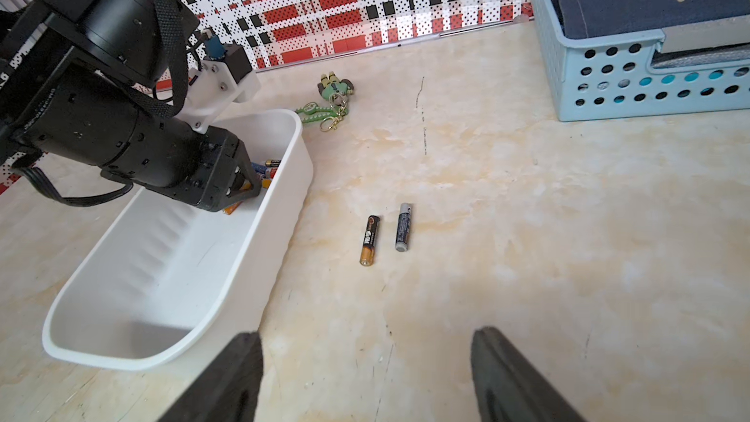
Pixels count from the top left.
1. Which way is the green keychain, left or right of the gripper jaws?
Left
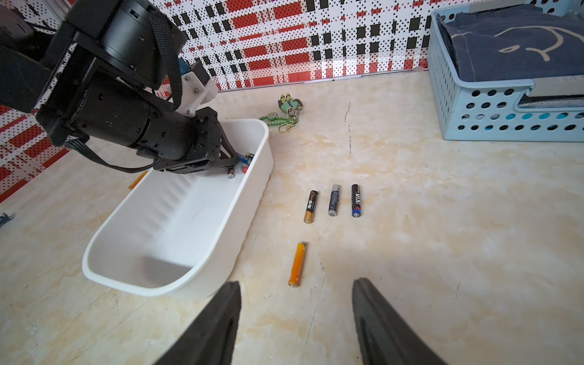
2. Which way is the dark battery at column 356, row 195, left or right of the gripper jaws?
Right
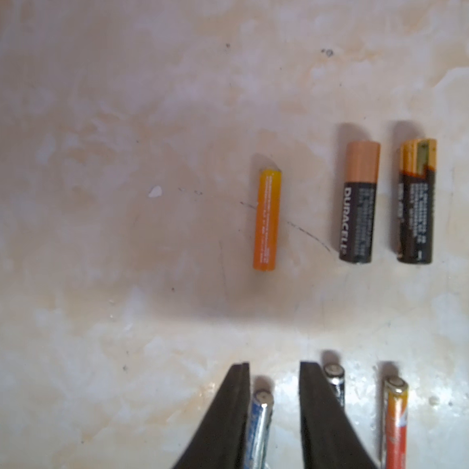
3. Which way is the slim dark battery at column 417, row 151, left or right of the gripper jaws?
Right
